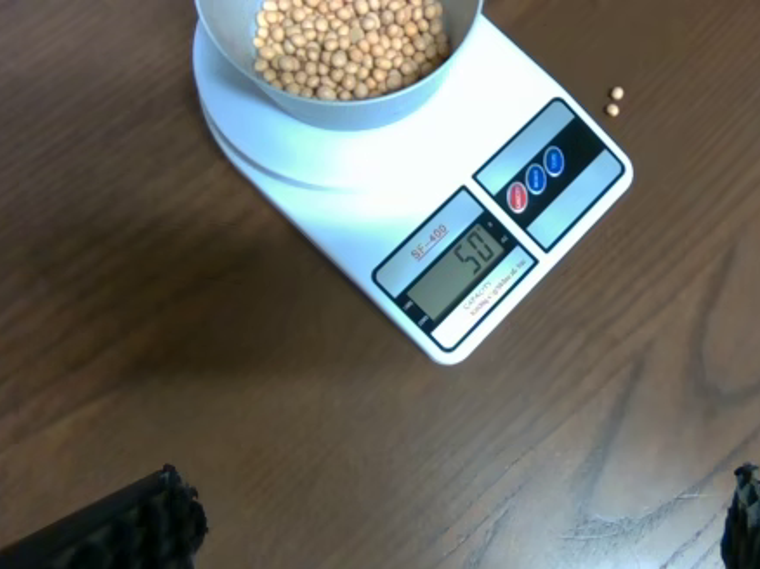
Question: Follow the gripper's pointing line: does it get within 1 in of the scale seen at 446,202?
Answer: Yep

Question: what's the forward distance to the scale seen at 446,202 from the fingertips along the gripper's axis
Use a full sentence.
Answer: The remaining forward travel before the fingers are even with the scale seen at 446,202 is 20.9 cm.

